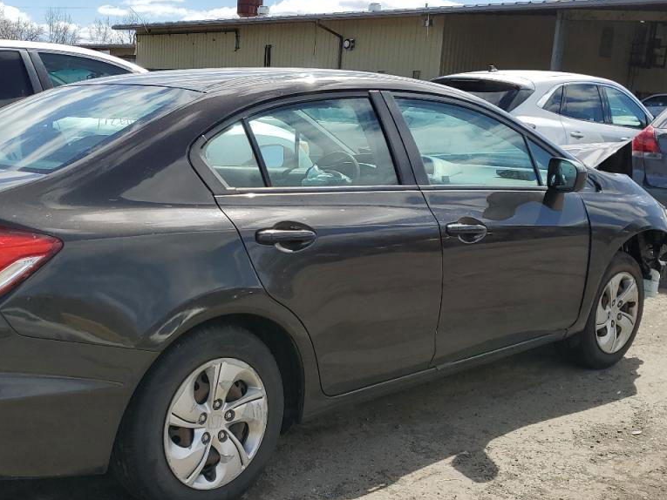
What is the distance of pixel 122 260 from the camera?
2918mm

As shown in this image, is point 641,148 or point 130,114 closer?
point 130,114

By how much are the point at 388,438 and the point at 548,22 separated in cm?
2811

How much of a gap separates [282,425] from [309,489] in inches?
10.9

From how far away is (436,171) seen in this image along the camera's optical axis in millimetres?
4178

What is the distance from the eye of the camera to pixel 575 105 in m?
10.2

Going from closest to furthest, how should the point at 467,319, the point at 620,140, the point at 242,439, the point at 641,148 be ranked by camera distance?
the point at 242,439 < the point at 467,319 < the point at 641,148 < the point at 620,140

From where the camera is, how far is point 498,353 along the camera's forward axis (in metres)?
4.51

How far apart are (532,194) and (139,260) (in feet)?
7.59

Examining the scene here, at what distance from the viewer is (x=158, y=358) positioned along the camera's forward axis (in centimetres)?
303

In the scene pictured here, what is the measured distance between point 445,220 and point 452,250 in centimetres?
13

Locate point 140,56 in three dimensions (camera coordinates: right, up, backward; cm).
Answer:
(-785, 790, -3762)

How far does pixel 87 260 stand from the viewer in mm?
2846

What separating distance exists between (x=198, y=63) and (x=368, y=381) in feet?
104

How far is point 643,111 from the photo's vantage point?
36.8 feet

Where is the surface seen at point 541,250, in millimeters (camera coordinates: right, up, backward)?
(1001, -6, -4579)

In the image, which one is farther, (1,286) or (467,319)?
(467,319)

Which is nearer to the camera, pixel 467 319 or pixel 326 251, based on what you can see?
pixel 326 251

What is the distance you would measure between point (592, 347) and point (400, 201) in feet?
6.25

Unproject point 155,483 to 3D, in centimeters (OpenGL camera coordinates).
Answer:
(-61, -80, -309)

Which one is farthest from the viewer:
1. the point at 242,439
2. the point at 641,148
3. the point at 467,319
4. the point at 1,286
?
the point at 641,148

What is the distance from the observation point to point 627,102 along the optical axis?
36.2 feet

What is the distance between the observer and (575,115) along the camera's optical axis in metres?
10.2
